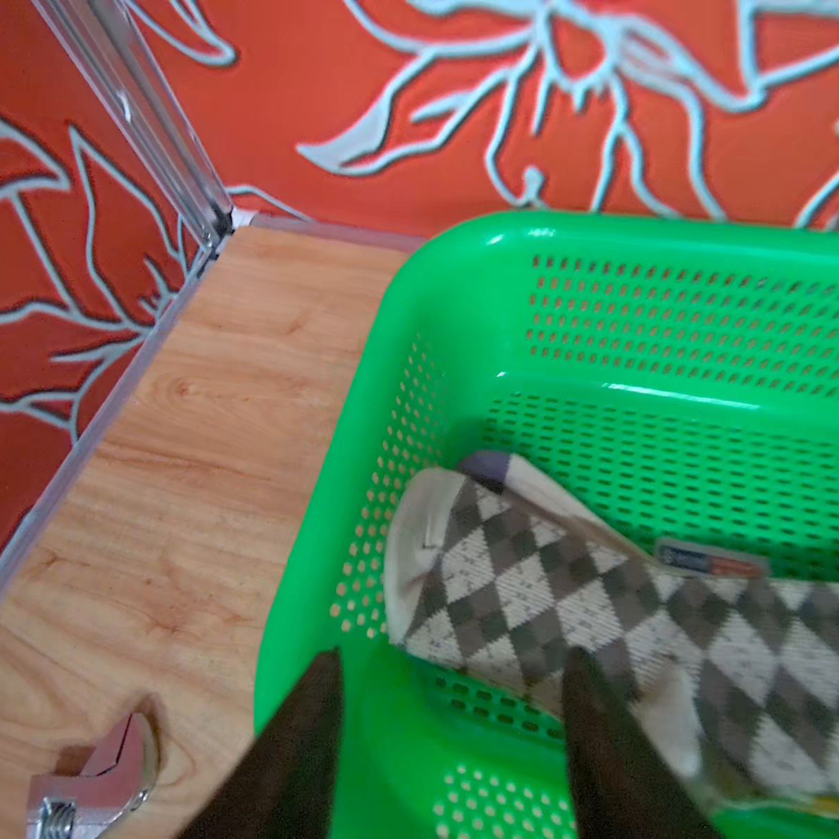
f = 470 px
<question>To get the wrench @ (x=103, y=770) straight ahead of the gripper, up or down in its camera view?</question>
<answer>Down.</answer>
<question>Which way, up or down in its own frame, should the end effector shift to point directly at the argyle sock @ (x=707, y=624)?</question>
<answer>Down.</answer>
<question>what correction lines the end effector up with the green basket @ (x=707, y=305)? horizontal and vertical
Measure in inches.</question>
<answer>5.4 in to the right and 0.8 in up.</answer>
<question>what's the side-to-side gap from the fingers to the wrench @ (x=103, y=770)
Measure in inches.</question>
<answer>6.3 in to the left.</answer>
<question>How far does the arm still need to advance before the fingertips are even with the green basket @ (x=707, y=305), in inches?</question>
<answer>6.9 in.</answer>
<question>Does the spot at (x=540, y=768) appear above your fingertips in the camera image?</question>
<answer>No.</answer>
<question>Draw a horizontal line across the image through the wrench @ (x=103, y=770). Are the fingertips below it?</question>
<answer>No.</answer>
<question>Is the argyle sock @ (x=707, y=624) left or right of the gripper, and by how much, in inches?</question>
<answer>4.6 in to the right.</answer>
